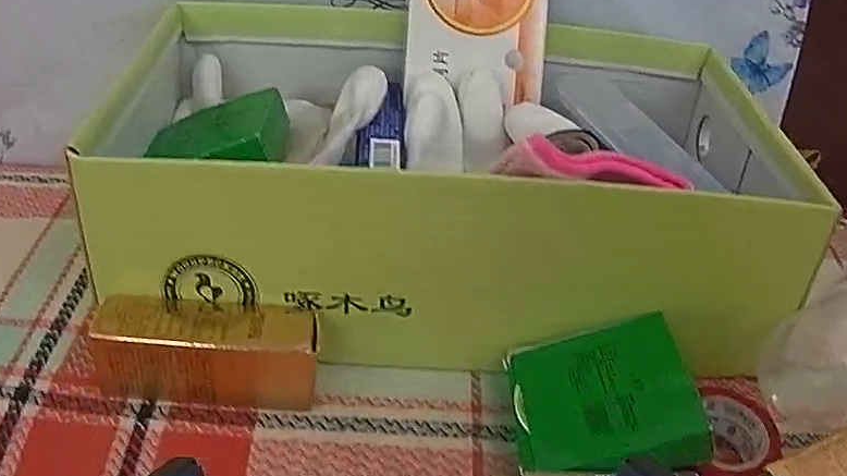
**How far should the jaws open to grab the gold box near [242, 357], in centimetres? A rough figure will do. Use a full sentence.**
A grasp on the gold box near [242, 357] requires a jaw opening of about 4 cm.

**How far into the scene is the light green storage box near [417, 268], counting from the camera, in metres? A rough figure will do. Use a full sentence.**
The z-distance from the camera to the light green storage box near [417, 268] is 0.28 m.

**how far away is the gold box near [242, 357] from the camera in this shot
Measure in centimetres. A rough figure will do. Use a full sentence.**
The camera is separated from the gold box near [242, 357] by 27 cm.

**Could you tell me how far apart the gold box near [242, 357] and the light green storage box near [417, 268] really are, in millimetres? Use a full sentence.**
The distance from the gold box near [242, 357] to the light green storage box near [417, 268] is 68 mm.

